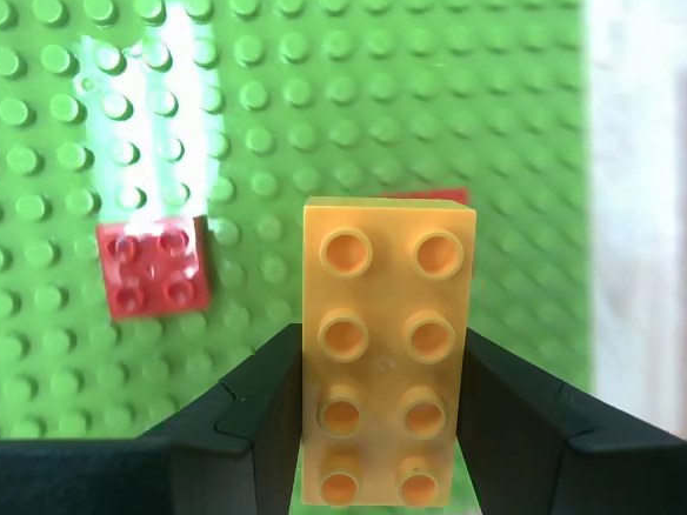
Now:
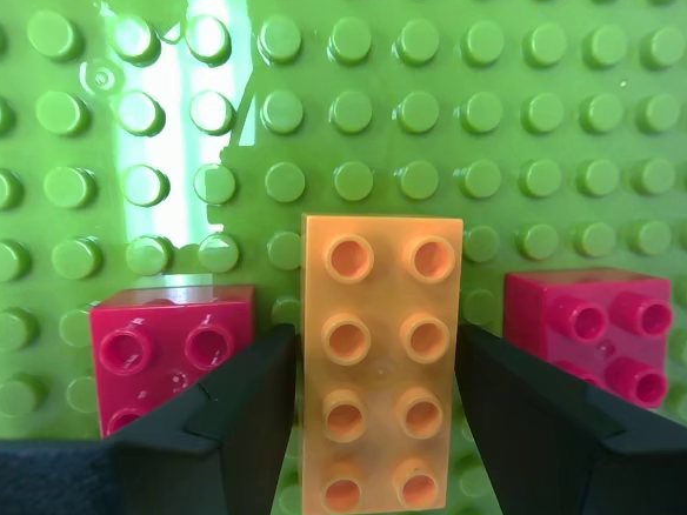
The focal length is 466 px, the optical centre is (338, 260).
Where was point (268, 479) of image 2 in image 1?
on the gripper
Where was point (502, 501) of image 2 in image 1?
on the gripper
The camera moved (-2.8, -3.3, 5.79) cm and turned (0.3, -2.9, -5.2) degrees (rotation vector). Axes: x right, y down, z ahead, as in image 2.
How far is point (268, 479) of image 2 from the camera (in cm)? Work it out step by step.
Same point in image 1: it moves with the camera, so can't triangulate
Estimated depth ≈ 8.2 cm
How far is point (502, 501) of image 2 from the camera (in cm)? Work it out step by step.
Same point in image 1: it moves with the camera, so can't triangulate
Estimated depth ≈ 8.3 cm
